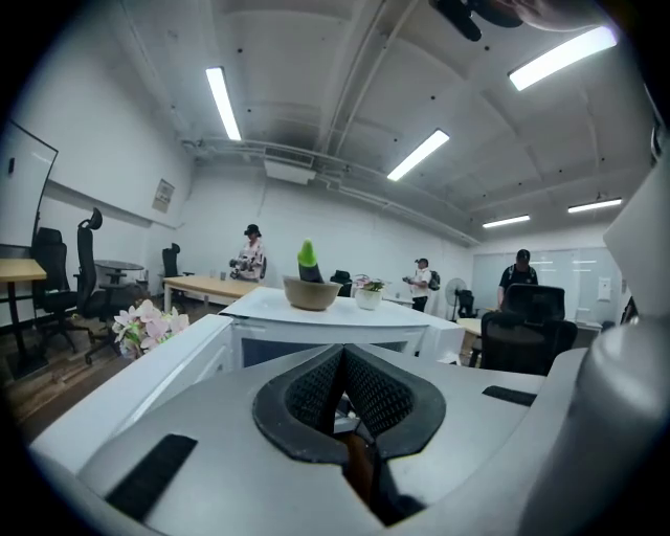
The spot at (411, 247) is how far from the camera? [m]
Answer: Roughly 3.912 m from the viewpoint.
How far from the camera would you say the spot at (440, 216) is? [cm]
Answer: Looks like 407.6 cm.
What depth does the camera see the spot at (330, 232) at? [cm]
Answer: I'd say 341.0 cm.
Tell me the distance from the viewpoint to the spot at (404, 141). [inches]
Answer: That's 91.8 in.
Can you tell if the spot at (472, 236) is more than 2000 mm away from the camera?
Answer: yes
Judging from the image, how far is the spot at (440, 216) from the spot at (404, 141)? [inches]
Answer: ~103.2 in
